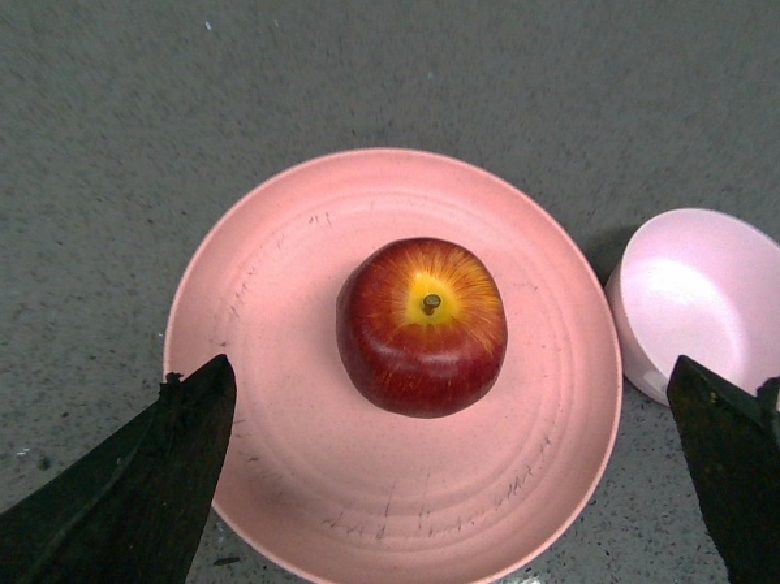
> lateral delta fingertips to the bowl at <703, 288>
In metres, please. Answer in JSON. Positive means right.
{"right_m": 0.182}
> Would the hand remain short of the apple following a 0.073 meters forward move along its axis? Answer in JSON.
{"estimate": true}
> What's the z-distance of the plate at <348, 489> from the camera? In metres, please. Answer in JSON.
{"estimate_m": 0.243}
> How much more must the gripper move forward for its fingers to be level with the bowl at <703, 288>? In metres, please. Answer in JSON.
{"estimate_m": 0.198}
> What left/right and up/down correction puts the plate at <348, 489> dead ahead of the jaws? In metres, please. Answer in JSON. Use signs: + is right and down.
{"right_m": -0.033, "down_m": 0.140}
